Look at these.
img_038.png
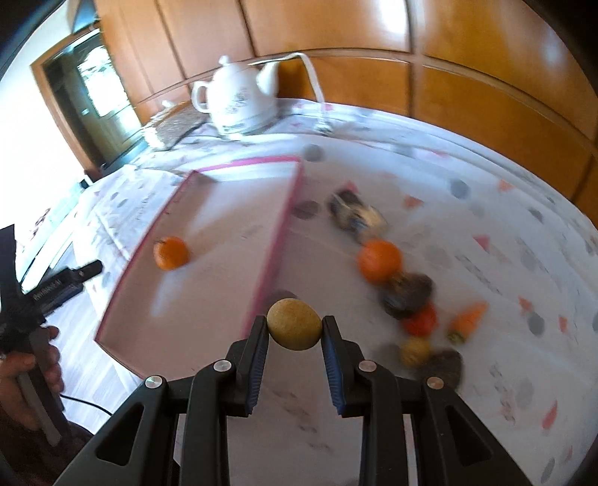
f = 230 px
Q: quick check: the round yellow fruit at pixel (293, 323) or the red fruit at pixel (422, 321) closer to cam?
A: the round yellow fruit
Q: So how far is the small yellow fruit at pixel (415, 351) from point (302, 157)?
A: approx. 30.6cm
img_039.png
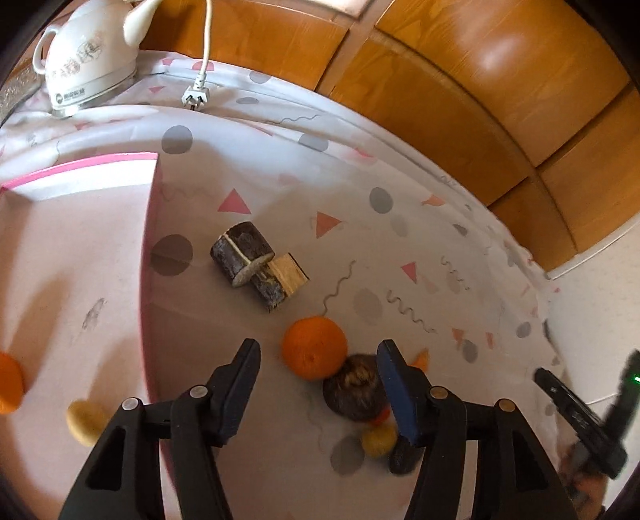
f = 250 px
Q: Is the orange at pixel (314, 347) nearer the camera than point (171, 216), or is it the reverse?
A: the orange at pixel (314, 347)
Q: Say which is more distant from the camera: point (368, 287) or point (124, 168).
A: point (368, 287)
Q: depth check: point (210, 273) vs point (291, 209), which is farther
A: point (291, 209)
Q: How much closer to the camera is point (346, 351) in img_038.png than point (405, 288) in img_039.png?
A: 15.0cm
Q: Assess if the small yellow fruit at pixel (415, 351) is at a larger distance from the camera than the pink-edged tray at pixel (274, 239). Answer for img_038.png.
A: no
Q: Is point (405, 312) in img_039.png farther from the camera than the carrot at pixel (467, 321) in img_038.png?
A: yes
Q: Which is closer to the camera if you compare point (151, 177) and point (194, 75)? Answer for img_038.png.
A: point (151, 177)
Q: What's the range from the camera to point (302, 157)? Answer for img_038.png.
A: approx. 33.4cm
